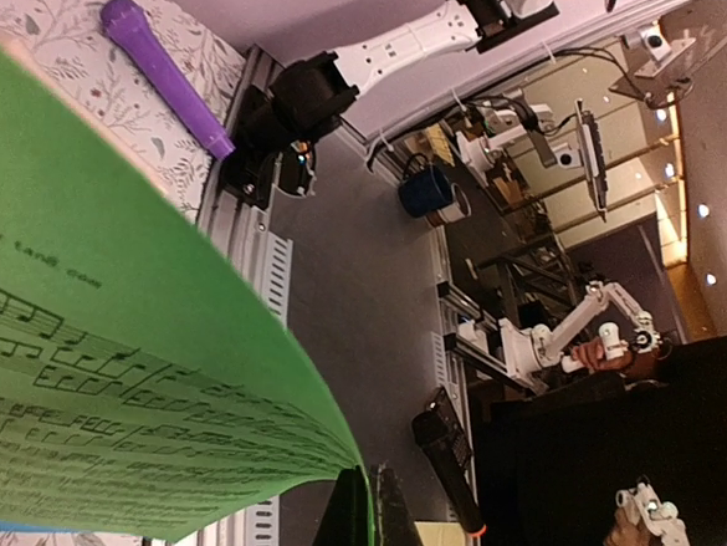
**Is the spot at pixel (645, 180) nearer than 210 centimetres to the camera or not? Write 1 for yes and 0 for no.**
0

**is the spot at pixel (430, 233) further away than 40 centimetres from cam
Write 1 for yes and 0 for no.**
1

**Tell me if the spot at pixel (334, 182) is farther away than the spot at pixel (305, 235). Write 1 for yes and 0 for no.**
1

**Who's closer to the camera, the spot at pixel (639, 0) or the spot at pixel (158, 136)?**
spot at pixel (158, 136)

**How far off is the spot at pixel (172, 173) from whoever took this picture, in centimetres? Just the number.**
39.5

